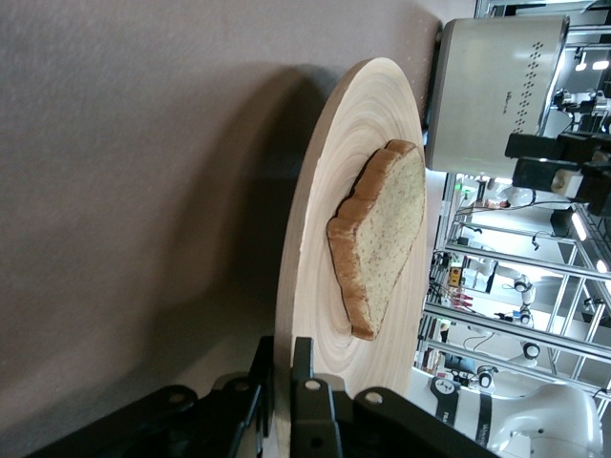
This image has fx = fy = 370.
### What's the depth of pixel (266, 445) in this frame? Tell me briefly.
It's about 7.1 inches away.

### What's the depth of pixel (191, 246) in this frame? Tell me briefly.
It's about 5.9 inches away.

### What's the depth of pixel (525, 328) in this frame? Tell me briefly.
It's about 52.5 inches away.

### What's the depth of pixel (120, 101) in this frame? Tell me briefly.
It's about 4.3 inches away.

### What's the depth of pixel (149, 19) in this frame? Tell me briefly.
It's about 4.5 inches away.

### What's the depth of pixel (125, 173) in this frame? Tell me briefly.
It's about 4.6 inches away.

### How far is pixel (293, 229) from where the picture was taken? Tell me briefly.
The depth is 5.5 inches.

